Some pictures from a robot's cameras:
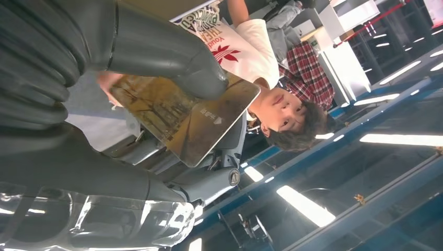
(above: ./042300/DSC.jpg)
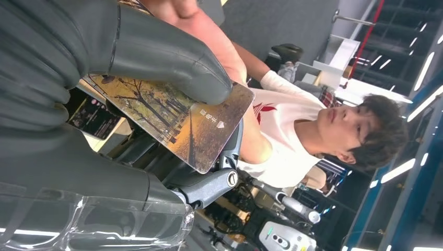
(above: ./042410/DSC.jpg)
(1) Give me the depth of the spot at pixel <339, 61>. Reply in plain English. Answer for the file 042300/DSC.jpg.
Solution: 4.89m or so.
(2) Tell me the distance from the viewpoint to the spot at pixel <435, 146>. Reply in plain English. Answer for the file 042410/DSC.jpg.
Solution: 3.17m.
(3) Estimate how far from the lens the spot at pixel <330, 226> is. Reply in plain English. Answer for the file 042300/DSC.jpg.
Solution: The depth is 2.11m.
